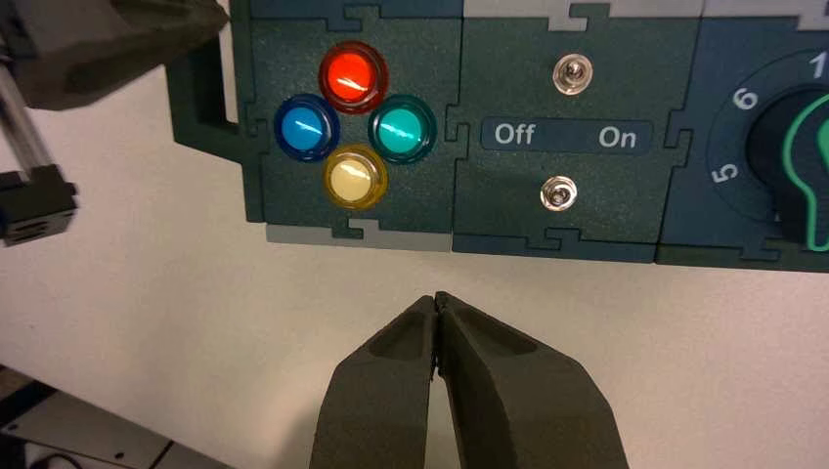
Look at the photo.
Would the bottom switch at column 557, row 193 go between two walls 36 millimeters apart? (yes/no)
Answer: yes
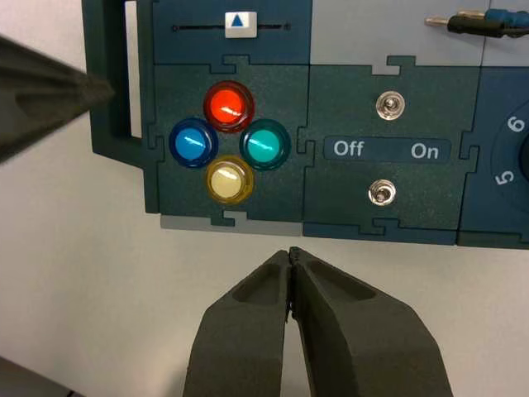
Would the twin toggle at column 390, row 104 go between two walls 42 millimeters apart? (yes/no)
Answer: yes
